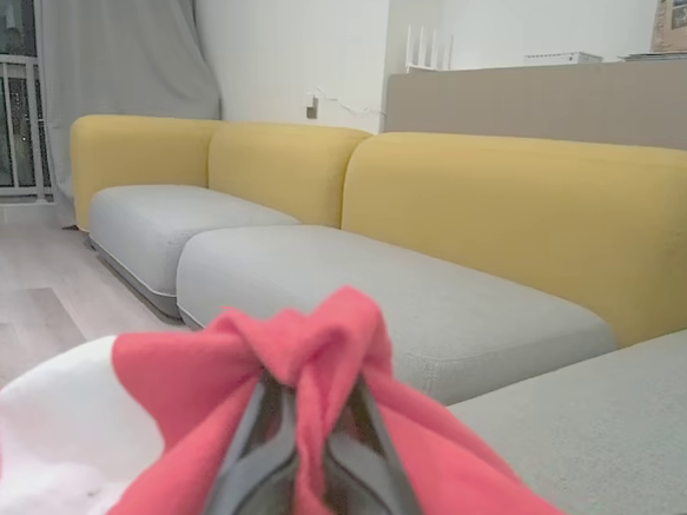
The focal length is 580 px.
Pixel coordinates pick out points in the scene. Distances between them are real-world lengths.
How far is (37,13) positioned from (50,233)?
1.224 m

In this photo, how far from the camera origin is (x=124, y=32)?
3.404 metres

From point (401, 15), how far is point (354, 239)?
43.98 inches

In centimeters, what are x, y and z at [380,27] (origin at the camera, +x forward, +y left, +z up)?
(235.2, -14.1, 91.3)

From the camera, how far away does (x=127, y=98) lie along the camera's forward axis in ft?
11.461

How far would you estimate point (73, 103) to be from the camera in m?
3.362

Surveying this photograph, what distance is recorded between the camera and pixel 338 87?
2600 mm

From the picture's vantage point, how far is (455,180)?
5.367ft

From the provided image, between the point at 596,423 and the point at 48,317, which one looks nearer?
the point at 596,423

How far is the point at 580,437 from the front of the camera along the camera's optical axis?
648 mm

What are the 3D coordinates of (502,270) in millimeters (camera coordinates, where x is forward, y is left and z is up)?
(1504, -409, -33)

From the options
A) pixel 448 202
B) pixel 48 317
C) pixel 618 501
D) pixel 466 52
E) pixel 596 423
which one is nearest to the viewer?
pixel 618 501

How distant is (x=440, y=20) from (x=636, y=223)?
1518 mm

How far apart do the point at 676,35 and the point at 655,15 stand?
3.90 inches

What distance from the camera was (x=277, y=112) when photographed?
3051mm

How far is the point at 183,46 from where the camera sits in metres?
3.510

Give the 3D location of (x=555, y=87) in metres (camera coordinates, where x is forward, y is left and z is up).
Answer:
(1.696, -0.605, 0.486)

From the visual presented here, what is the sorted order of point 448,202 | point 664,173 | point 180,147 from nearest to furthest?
point 664,173 → point 448,202 → point 180,147

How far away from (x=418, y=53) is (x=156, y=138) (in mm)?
1316

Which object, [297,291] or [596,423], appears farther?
[297,291]

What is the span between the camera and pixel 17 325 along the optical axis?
182.9 centimetres

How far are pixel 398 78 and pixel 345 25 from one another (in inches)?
17.33

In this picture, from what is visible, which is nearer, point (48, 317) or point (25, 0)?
point (48, 317)
